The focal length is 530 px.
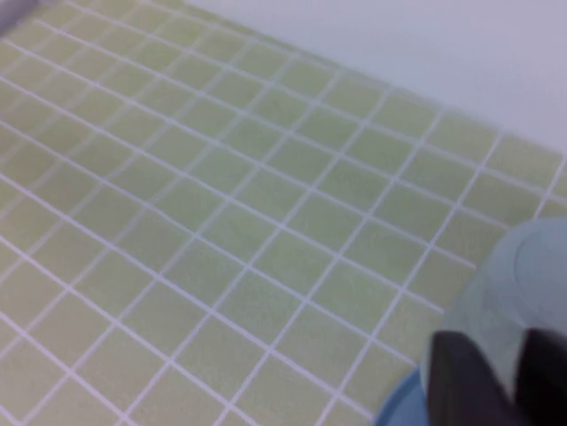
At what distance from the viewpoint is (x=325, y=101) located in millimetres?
483

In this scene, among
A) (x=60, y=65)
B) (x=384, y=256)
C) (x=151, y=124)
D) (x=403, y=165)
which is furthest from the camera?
(x=60, y=65)

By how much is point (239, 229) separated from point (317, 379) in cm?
13.1

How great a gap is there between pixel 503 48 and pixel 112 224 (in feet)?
1.049

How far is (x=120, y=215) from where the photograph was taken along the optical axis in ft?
1.406

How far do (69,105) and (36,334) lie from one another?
245 millimetres

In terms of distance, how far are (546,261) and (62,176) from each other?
39.3 cm

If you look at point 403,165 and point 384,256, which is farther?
point 403,165

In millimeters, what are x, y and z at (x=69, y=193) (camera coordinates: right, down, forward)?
(-173, -23, 450)

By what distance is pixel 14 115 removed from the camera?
1.707 feet

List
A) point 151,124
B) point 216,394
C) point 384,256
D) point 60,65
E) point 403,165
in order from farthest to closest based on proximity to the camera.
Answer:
1. point 60,65
2. point 151,124
3. point 403,165
4. point 384,256
5. point 216,394

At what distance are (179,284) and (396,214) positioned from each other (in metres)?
0.167

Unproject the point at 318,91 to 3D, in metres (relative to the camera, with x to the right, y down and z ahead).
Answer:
(0.038, -0.118, 0.491)

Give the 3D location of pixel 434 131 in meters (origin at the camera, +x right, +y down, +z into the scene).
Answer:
(0.131, -0.073, 0.445)

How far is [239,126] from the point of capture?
477 millimetres

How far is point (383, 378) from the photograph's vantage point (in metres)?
0.324

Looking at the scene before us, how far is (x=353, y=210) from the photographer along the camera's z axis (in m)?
0.406

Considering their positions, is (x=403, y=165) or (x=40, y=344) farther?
(x=403, y=165)

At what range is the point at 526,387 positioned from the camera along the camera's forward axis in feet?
0.358

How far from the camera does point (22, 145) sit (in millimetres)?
494

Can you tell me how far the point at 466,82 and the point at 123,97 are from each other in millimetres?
312

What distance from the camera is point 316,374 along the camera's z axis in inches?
13.04
